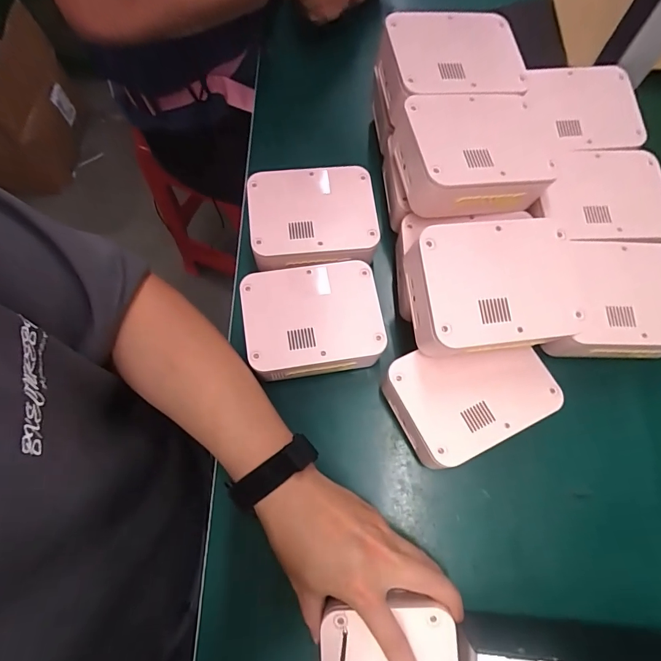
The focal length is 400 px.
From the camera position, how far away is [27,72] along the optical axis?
1.234 meters

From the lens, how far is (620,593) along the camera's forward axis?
0.324 m

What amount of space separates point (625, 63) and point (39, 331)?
59.5cm

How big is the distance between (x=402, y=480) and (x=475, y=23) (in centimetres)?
44.4

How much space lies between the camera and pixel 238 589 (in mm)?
355

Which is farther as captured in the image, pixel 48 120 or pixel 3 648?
pixel 48 120

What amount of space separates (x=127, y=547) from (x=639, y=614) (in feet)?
1.361

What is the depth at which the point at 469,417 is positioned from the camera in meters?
0.329

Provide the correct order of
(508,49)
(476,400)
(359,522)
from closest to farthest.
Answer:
(359,522), (476,400), (508,49)

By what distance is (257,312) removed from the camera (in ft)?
1.237

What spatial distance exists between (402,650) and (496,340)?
0.227m

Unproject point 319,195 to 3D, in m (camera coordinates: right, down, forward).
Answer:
(-0.011, -0.135, 0.414)

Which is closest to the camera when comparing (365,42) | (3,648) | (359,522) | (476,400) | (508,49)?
(3,648)

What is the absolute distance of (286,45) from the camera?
1.678 ft

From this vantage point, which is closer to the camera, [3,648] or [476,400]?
[3,648]

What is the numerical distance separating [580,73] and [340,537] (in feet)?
1.636

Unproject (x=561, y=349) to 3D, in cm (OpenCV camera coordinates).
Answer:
(20.6, 1.8, 35.9)

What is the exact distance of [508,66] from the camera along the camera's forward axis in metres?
0.407

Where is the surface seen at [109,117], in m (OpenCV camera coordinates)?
(-0.794, -0.760, 1.491)

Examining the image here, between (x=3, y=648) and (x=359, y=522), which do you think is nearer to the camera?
(x=3, y=648)

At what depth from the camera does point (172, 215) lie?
1.033 m

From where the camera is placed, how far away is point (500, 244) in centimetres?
32.1

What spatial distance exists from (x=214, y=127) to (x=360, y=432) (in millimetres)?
509
